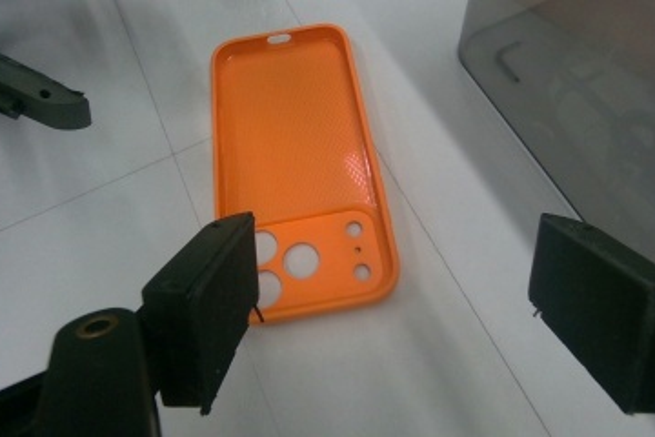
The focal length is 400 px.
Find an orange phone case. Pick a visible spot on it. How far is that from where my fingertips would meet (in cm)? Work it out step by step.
Where the fingertips would meet: pixel (388, 241), depth ≈ 11.2 cm
Orange phone case: pixel (295, 159), depth ≈ 19.5 cm
Forward = object depth − fingertip depth = 19.5 − 11.2 = 8.3 cm
Right of the fingertips ≈ -3.9 cm
Down from the fingertips ≈ -3.5 cm
Total distance = √(forward² + right² + down²) = √(8.3² + (-3.9)² + (-3.5)²) = 9.8 cm
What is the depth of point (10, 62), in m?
0.128
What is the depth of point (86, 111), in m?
0.143
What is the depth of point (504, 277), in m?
0.171
